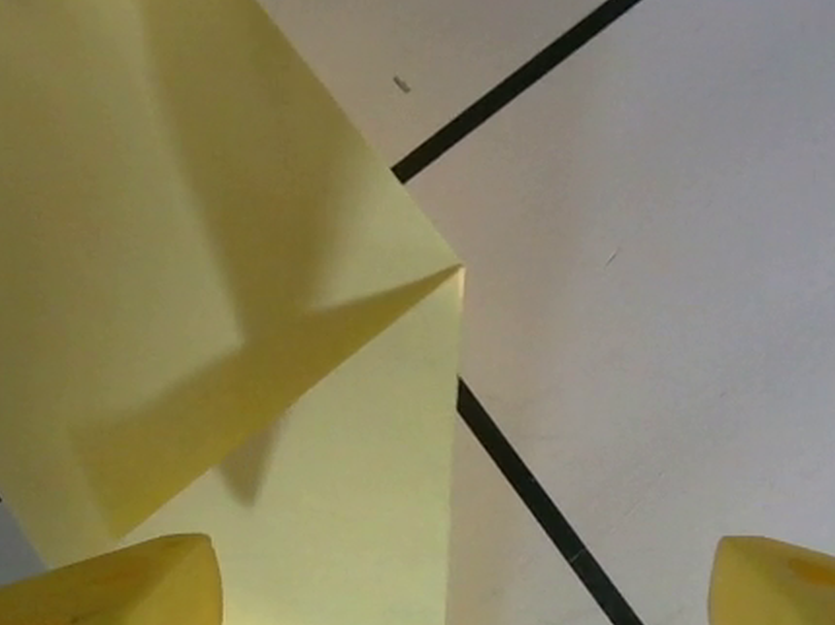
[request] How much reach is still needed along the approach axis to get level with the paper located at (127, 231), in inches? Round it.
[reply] 1 in.
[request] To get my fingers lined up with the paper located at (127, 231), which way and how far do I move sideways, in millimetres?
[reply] Left by 45 mm.
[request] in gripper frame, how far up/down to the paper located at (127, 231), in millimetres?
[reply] Up by 34 mm.
